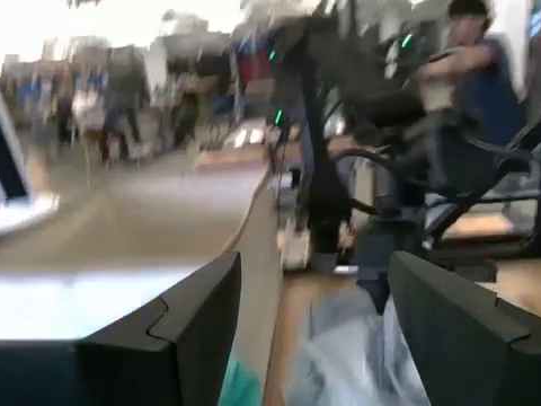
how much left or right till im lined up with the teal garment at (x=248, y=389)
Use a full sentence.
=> The off-center distance of the teal garment at (x=248, y=389) from the gripper centerline is 4.7 cm to the left.
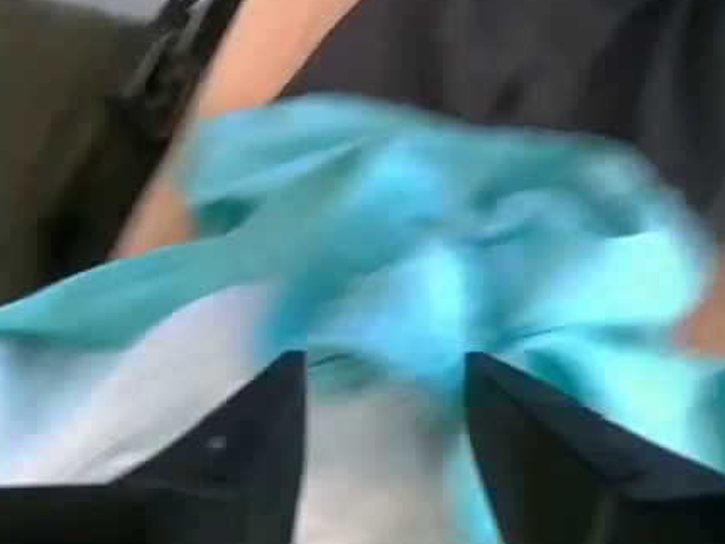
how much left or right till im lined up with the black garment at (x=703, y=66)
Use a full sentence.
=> The off-center distance of the black garment at (x=703, y=66) from the gripper centerline is 18.2 cm to the right.
